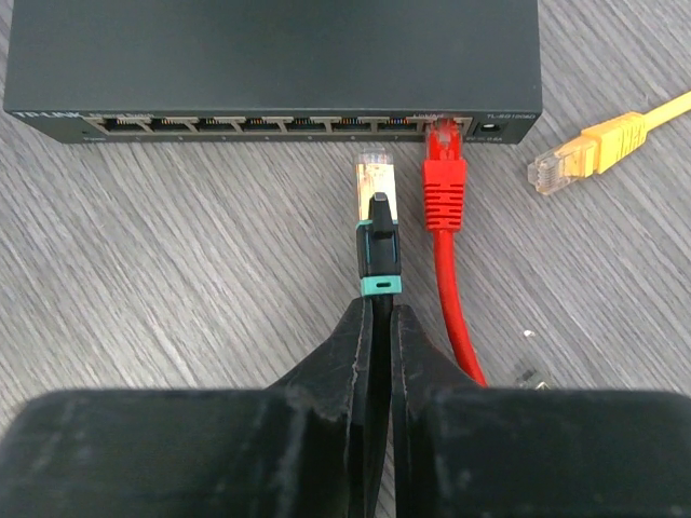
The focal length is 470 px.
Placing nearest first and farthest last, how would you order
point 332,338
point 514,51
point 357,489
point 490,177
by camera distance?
point 357,489
point 332,338
point 514,51
point 490,177

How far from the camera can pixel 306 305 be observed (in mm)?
156

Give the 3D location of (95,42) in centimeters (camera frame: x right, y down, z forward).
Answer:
(-7.4, -6.4, 14.6)

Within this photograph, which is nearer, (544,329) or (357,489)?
(357,489)

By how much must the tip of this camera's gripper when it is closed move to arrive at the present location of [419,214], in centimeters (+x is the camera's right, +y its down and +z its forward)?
(1.3, -3.2, 0.7)

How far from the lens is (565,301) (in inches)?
5.84

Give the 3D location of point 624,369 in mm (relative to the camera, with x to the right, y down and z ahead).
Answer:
(92, 36, 144)

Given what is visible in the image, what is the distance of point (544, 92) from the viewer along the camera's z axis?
15.8 cm

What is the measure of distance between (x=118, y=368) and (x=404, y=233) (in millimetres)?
103

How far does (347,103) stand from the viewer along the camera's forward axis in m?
0.14

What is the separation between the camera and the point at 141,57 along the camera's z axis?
0.14 meters

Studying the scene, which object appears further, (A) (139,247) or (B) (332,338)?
(A) (139,247)

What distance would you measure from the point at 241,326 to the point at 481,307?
7.9 centimetres

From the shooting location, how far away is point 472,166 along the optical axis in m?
0.16

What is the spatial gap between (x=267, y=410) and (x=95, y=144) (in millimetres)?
165

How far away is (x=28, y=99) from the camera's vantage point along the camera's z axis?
145 millimetres

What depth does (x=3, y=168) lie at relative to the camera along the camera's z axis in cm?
17.1

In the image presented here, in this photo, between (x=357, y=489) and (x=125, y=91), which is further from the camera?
(x=125, y=91)

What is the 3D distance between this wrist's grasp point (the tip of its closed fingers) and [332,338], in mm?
42

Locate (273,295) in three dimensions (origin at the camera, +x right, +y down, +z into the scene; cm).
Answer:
(-2.3, 1.2, 15.7)

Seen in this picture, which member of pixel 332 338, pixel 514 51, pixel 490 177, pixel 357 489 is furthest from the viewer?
pixel 490 177

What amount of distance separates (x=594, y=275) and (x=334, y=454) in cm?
13.1

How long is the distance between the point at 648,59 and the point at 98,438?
19.5 centimetres

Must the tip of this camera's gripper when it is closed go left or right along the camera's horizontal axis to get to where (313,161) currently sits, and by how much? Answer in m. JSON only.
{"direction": "left", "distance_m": 0.023}

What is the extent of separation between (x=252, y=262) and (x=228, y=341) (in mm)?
27

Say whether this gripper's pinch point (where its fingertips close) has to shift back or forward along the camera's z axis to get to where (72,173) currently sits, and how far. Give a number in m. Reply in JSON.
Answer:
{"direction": "forward", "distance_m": 0.020}

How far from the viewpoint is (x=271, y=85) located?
0.14 meters
